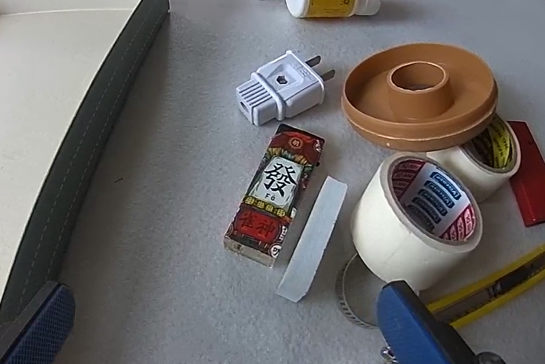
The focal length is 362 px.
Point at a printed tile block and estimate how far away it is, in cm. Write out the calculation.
Location: (275, 194)
Opposite edges: (251, 182), (300, 204)
Span in the image = sqrt((300 - 251)^2 + (204 - 182)^2) = 54 px
Real span ≈ 2.3 cm
Distance = focal length * real span / span in the image = 362 * 2.3 / 54 = 15.4 cm
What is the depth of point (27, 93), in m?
0.20
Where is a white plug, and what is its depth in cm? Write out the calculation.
Location: (282, 89)
Opposite edges: (264, 63), (293, 116)
Span in the image = sqrt((293 - 264)^2 + (116 - 63)^2) = 60 px
Real span ≈ 3.2 cm
Distance = focal length * real span / span in the image = 362 * 3.2 / 60 = 19.3 cm
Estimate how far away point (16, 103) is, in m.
0.20
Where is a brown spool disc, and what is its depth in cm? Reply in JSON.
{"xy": [420, 101], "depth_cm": 14.9}
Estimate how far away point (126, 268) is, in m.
0.15
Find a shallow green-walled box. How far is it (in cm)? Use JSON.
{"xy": [111, 110], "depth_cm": 18.1}
